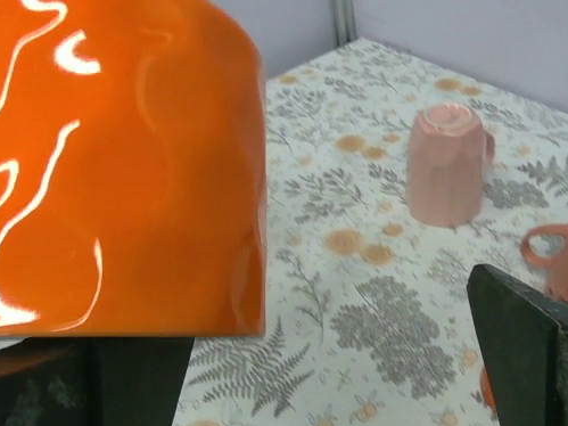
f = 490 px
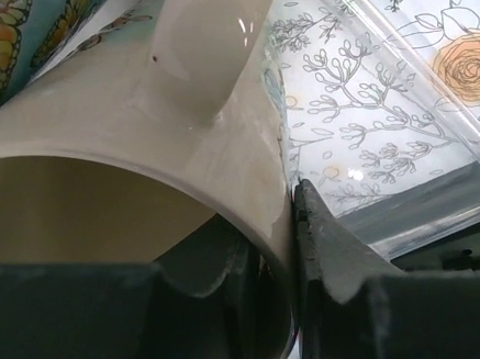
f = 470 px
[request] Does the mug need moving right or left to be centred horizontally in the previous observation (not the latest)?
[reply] Left
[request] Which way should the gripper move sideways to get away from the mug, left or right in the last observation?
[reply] Right
